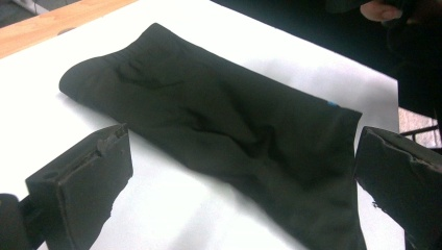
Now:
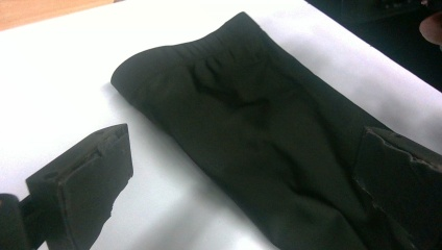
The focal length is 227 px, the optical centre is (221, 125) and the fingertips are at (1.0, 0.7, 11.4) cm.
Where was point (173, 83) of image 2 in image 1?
[103, 80]
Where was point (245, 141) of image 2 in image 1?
[165, 109]
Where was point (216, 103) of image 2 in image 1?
[140, 89]
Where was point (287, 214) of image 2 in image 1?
[192, 146]
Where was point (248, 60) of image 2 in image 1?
[164, 56]
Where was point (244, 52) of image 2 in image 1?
[160, 51]
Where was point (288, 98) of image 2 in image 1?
[197, 76]
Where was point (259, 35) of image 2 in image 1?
[171, 37]
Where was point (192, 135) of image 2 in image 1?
[124, 112]
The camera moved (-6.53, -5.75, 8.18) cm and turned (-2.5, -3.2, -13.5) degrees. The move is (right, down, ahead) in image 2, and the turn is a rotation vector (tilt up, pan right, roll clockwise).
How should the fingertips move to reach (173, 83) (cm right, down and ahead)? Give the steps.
Match in image 1: (103, 80)
Lens distortion: small
With the camera's turn undone = (103, 80) rotated by (2.5, 3.2, 13.5) degrees = (132, 46)
Disparity in x = 132 - 173 = -41 px
Pixels from centre = 132 - 221 = -89 px
Depth = (focal length × move right - pixels from centre × move ahead) / disparity = (227 × (-6.53) - (-89) × 8.18) / (-41) = (-1482.31 - (-728.02)) / (-41) = -754.29 / (-41) = 18.4 cm
Right of the camera = (x - centre x) × depth / focal length = (173 - 221) × 18.4 / 227 = -3.9 cm
Down from the camera = (y - centre y) × depth / focal length = (83 - 125) × 18.4 / 227 = -3.4 cm
Offset = (right, down, depth) - fingertips = (-3.9, -3.4, 18.4) - (1.0, 0.7, 11.4) = (-4.9, -4.1, 7.0) cm
Would closing now pinch that exact spot? no
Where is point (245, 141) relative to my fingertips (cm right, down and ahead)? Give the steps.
Match in image 1: (165, 109)
Lens distortion: small
With the camera's turn undone = (165, 109) rotated by (2.5, 3.2, 13.5) degrees = (184, 88)
Disparity in x = 184 - 245 = -61 px
Pixels from centre = 184 - 221 = -37 px
Depth = (focal length × move right - pixels from centre × move ahead) / disparity = (227 × (-6.53) - (-37) × 8.18) / (-61) = (-1482.31 - (-302.66)) / (-61) = -1179.65 / (-61) = 19.3 cm
Right of the camera = (x - centre x) × depth / focal length = (245 - 221) × 19.3 / 227 = 2.0 cm
Down from the camera = (y - centre y) × depth / focal length = (141 - 125) × 19.3 / 227 = 1.4 cm
Offset = (right, down, depth) - fingertips = (2.0, 1.4, 19.3) - (1.0, 0.7, 11.4) = (1.0, 0.7, 7.9) cm
Would closing now pinch that exact spot? no
